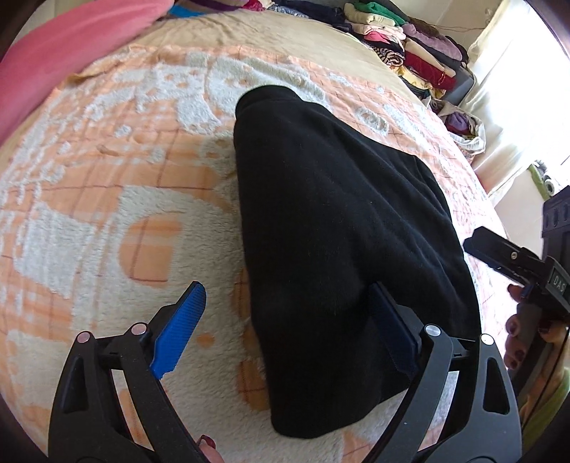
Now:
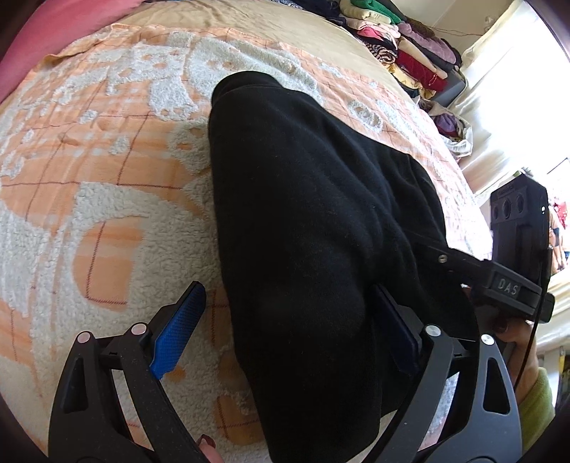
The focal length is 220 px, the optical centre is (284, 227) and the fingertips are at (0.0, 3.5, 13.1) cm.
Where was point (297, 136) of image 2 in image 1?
[305, 143]
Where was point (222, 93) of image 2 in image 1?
[243, 108]
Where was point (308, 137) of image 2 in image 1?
[316, 143]
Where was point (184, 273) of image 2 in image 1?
[216, 256]
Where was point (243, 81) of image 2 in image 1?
[260, 96]
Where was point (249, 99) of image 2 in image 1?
[265, 112]
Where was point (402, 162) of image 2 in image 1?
[410, 162]
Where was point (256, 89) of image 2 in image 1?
[271, 104]
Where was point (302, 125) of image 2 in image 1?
[311, 133]
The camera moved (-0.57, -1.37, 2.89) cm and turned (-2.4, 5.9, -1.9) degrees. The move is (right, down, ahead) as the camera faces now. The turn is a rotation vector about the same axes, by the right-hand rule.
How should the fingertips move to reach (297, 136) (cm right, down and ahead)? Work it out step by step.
Match in image 1: (305, 143)
Lens distortion: too large to triangulate
Estimated depth ≈ 11.5 cm
Right of the camera ≈ 0.7 cm
Down from the camera ≈ -5.0 cm
Offset = (right, down, depth) - fingertips = (0.7, -5.0, 11.5) - (0.0, 3.5, 13.1) = (0.7, -8.5, -1.6) cm
If I closed now, would that point be between the fingertips? no
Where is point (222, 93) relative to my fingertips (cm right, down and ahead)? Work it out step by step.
Match in image 1: (243, 108)
Lens distortion: too large to triangulate
Estimated depth ≈ 13.6 cm
Right of the camera ≈ -4.6 cm
Down from the camera ≈ -9.9 cm
Offset = (right, down, depth) - fingertips = (-4.6, -9.9, 13.6) - (0.0, 3.5, 13.1) = (-4.6, -13.4, 0.5) cm
If I closed now, would that point be between the fingertips? no
